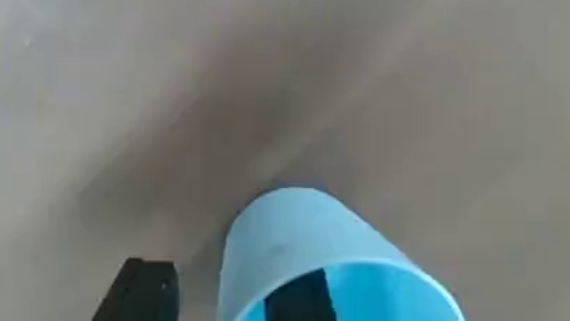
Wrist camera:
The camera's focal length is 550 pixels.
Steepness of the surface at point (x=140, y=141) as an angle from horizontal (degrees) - 0 deg
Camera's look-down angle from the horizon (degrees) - 68 deg
